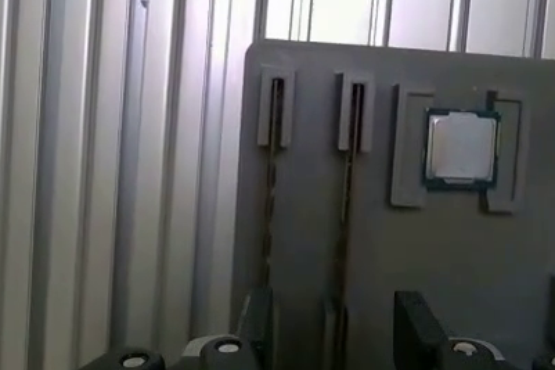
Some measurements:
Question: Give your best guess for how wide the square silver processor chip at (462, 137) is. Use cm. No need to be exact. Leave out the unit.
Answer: 3

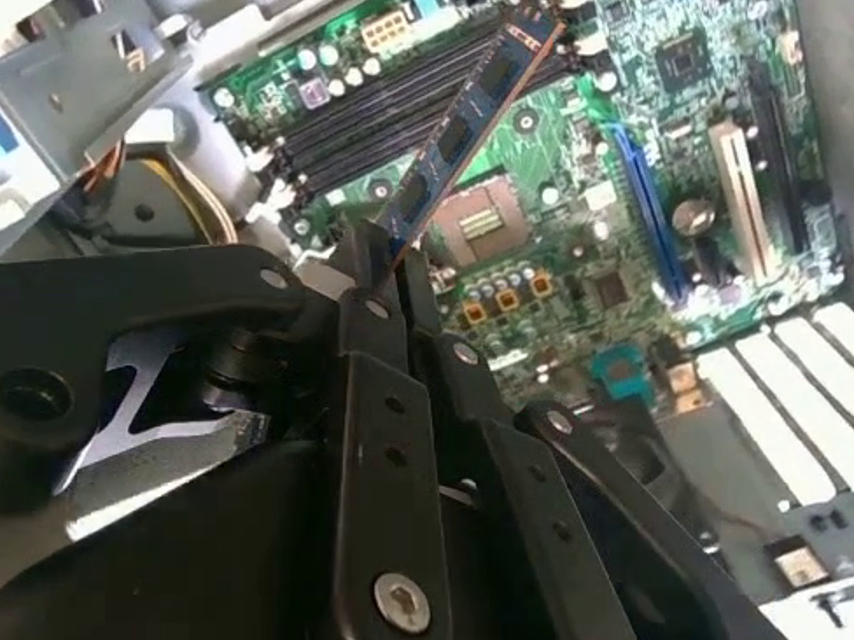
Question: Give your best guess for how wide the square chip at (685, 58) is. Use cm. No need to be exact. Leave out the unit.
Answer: 2

